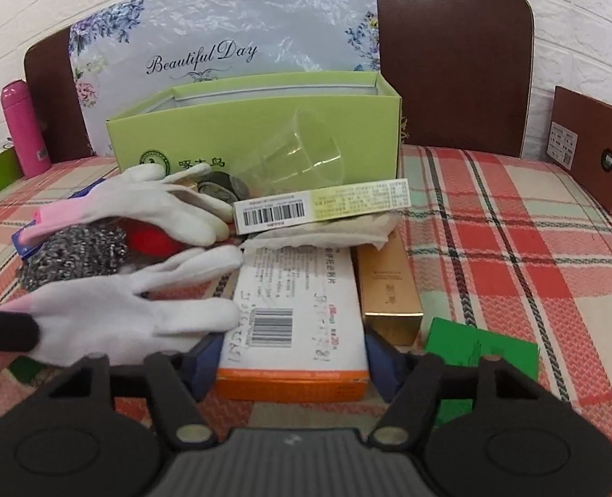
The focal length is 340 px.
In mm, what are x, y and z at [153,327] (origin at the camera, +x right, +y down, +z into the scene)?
(-73, 38, 148)

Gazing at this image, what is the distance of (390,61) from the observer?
36.4cm

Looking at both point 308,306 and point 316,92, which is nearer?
point 308,306

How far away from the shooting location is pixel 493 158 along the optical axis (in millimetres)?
361

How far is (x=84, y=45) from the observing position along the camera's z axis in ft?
1.256

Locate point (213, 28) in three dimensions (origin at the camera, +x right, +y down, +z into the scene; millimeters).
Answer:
(-119, -293, 365)

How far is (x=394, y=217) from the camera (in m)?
0.222

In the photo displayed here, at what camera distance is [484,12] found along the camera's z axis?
29.9 centimetres

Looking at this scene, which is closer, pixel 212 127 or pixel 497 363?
pixel 497 363

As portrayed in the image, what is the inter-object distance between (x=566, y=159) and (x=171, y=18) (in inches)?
22.23

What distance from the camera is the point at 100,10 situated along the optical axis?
0.360 metres

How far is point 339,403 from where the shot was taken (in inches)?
5.34

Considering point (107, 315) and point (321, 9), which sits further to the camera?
point (321, 9)

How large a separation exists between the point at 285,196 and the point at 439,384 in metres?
0.154

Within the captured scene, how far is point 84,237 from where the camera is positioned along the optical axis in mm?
181

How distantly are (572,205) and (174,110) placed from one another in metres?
0.405

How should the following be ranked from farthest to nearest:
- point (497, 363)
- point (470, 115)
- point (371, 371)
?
point (470, 115) > point (371, 371) > point (497, 363)

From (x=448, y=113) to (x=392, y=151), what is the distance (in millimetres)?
184

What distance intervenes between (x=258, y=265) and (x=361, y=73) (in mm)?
309

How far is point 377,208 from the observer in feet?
0.724

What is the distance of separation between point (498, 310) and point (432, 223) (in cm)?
9.7

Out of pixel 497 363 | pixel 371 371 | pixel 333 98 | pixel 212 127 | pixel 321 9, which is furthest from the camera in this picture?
pixel 321 9

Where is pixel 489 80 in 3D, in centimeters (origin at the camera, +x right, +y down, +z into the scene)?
(23.7, -21.6, 34.8)
